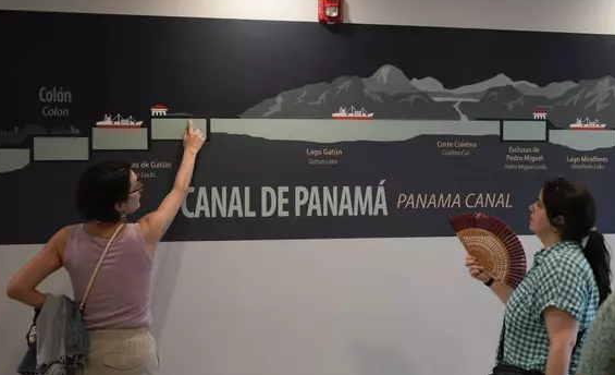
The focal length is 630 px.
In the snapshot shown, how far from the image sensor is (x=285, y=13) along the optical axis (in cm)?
294

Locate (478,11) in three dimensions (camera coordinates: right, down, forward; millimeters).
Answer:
(840, -864, 3092)

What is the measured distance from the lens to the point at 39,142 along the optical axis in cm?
275

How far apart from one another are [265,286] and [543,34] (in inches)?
73.4

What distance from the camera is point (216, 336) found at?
2907 mm

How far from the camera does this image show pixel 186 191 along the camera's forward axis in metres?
2.86

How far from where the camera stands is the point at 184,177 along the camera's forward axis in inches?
107

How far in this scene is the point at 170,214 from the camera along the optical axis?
245 centimetres

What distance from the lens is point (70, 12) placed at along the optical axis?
2.76 m

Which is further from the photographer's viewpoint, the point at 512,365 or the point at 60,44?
the point at 60,44

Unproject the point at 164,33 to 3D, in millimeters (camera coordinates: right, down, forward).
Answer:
(-638, -689, 2835)

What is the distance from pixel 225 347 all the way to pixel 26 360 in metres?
0.93

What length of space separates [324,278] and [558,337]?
1307 millimetres

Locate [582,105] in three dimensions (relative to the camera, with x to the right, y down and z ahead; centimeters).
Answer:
(141, -42, 321)

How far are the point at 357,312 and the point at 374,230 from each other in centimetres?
40

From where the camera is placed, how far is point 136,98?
282 centimetres

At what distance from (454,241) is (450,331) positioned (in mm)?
450

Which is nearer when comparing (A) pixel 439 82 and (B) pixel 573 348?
(B) pixel 573 348

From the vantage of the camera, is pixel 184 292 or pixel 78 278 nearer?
pixel 78 278

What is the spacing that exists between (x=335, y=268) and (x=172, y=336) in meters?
0.81

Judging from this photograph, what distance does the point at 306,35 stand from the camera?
2.95m
